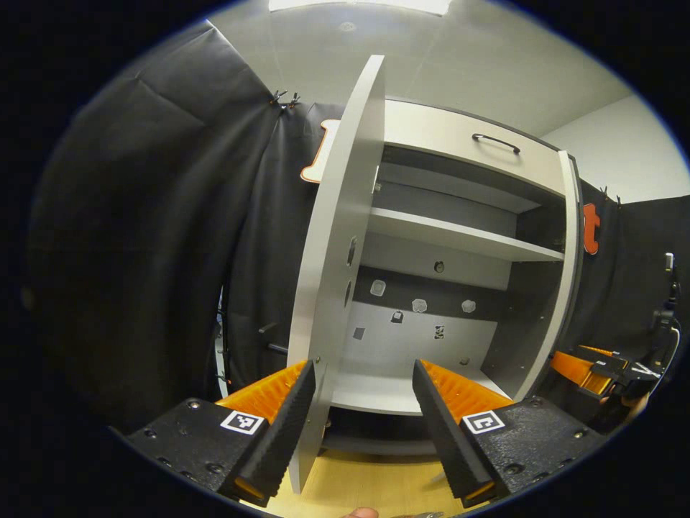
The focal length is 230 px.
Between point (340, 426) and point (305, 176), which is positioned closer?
point (340, 426)

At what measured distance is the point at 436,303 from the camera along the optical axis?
2.161 ft

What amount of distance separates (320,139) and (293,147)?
0.099 meters

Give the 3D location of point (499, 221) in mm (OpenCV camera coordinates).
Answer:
(501, -141, 618)

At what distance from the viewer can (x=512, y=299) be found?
1.877 ft

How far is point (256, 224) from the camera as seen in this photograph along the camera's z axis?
670 millimetres

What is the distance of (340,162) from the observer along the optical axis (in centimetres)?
14.0

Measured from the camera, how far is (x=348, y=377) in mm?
553

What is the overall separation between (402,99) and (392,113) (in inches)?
2.48

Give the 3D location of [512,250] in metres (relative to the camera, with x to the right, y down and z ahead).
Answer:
(0.404, -0.025, 0.452)

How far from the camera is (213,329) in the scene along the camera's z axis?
0.610 metres

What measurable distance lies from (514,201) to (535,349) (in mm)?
459

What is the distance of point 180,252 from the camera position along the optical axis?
453mm

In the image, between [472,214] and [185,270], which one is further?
[472,214]

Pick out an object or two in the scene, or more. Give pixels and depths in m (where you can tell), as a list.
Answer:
- grey two-door cabinet (458,137): 0.364 m
- pale wooden counter (372,485)

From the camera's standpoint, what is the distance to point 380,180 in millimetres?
681

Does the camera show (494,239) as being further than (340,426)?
No

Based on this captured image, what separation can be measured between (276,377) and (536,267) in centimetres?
67.8
